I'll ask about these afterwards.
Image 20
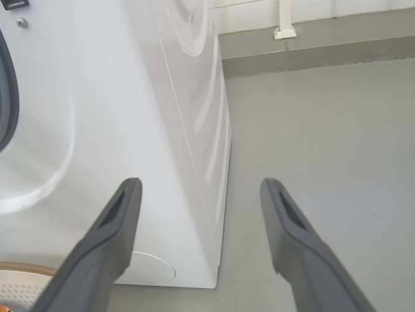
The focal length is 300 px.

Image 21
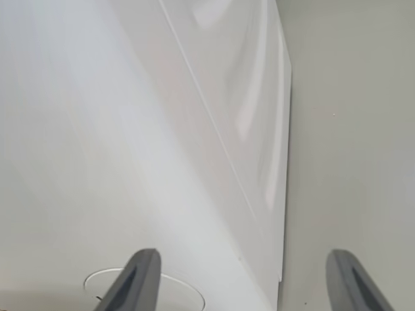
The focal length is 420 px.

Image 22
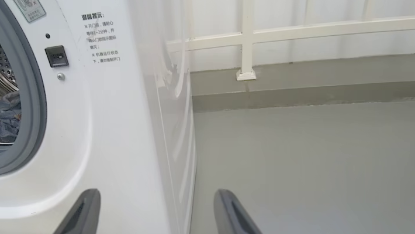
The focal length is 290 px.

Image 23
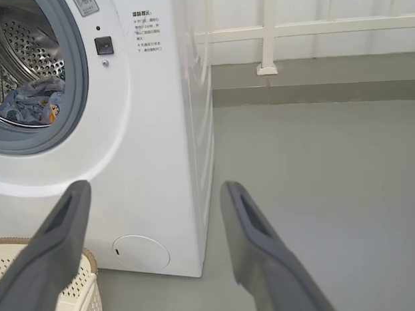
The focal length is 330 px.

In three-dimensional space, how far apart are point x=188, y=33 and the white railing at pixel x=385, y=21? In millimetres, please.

About 955 millimetres.

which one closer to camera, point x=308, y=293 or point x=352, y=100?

Point x=308, y=293.

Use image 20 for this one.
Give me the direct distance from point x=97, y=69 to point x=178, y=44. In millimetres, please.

About 108 millimetres.

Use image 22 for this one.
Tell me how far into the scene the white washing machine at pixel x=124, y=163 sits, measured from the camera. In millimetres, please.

About 328 millimetres.

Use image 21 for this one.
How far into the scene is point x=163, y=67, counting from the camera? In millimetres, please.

About 209 millimetres.

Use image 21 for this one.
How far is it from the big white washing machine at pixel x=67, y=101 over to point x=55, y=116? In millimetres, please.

About 13 millimetres.

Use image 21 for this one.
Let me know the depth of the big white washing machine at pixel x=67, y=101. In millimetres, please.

About 198 millimetres.

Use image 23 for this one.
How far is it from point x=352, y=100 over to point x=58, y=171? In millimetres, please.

About 1007 millimetres.

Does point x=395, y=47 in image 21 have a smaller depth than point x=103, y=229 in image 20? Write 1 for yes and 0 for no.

0

